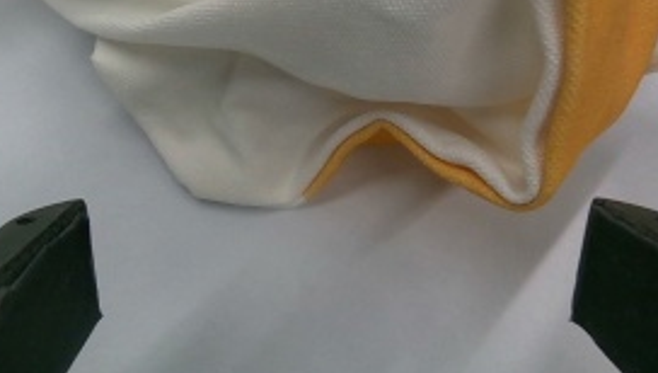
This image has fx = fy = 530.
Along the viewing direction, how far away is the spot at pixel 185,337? 13.1 cm
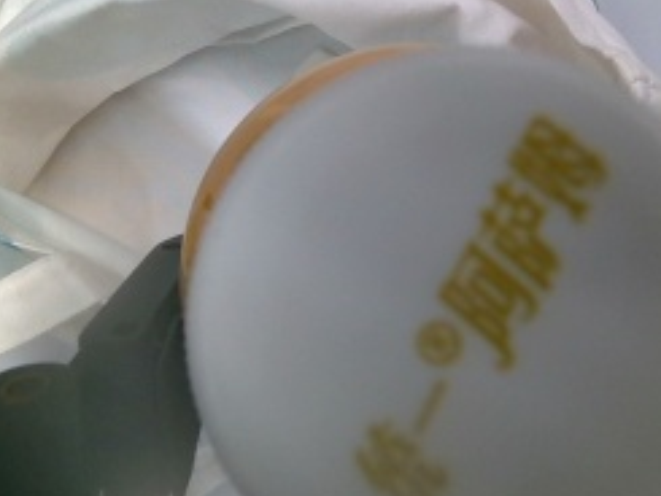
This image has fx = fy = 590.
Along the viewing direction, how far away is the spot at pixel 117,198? 29.7 cm
